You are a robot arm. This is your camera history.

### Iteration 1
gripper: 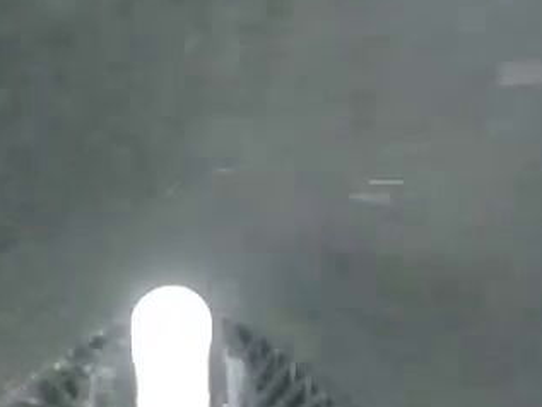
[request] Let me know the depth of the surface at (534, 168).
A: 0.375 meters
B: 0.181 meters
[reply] B

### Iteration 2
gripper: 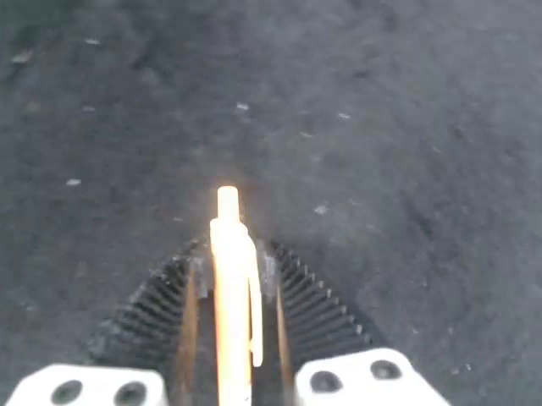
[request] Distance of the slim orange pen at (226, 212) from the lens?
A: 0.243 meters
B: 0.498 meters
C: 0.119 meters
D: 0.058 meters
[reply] C
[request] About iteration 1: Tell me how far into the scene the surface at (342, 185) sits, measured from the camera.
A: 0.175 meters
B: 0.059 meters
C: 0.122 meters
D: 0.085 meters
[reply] A

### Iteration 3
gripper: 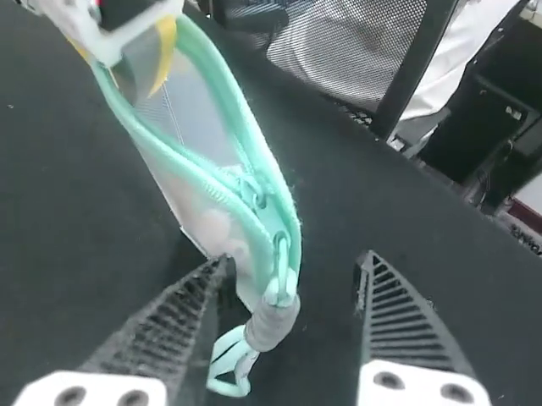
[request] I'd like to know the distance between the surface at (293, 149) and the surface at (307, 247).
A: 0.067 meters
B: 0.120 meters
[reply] B
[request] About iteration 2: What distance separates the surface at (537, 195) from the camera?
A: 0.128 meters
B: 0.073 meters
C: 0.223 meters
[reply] A
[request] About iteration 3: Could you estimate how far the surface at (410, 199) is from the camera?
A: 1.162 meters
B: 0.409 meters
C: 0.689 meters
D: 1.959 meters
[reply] B
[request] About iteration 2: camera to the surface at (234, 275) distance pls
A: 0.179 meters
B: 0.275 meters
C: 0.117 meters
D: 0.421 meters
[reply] C
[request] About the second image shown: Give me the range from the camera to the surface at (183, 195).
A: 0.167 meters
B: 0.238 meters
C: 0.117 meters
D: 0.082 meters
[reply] C
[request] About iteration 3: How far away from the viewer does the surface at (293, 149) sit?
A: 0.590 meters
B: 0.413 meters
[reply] B
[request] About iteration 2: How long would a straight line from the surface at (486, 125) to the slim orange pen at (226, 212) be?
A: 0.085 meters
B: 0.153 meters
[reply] A
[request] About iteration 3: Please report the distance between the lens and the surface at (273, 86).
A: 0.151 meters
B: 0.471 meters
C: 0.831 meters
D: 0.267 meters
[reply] B
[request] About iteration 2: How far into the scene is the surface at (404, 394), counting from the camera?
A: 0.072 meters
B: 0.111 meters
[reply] A
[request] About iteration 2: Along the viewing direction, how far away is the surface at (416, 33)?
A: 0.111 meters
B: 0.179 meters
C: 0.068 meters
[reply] A
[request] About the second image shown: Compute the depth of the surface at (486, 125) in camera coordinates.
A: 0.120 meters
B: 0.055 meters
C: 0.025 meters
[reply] A
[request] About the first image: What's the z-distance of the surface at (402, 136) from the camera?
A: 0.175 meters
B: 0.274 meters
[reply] A
